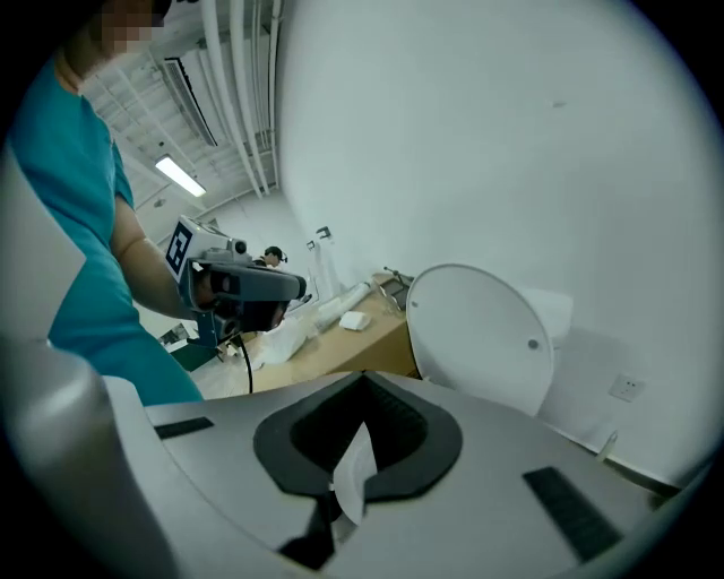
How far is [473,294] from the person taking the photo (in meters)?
0.26

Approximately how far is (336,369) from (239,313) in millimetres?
329

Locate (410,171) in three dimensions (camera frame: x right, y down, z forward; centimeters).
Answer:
(14.7, -39.0, 49.0)

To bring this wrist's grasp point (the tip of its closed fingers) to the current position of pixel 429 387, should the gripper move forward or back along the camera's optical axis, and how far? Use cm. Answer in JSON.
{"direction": "back", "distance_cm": 2.5}

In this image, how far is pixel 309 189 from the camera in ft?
5.00

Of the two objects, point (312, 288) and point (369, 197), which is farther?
point (312, 288)

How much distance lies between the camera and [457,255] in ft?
1.65

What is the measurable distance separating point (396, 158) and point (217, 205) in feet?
13.48

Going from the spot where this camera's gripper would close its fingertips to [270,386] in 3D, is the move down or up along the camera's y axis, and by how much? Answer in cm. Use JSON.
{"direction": "down", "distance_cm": 24.0}

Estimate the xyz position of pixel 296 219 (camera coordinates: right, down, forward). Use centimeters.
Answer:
(-133.2, -133.8, 303.7)

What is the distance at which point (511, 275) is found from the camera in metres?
0.36

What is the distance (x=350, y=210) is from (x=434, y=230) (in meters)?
0.65

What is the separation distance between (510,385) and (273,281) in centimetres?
40.3

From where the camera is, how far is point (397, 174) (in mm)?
542

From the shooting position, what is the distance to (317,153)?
0.99 metres

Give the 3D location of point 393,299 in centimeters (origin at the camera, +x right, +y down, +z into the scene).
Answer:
(9.9, 3.7, 60.5)

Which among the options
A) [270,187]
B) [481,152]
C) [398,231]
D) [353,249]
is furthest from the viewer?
[270,187]

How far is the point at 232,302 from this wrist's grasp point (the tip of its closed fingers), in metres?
0.16

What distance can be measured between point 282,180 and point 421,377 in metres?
3.38

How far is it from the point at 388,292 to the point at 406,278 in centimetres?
10.8

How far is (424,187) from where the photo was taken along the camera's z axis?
478mm

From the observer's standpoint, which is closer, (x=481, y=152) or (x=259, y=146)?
(x=481, y=152)

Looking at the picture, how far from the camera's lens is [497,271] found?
0.40 metres

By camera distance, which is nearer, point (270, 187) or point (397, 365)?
point (397, 365)

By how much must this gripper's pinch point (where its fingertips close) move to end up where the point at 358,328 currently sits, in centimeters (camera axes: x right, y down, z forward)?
(-1.9, 8.1, 45.5)

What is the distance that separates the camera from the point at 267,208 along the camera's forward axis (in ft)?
10.24

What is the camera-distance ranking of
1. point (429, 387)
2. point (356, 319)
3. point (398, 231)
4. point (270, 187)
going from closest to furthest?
1. point (429, 387)
2. point (356, 319)
3. point (398, 231)
4. point (270, 187)
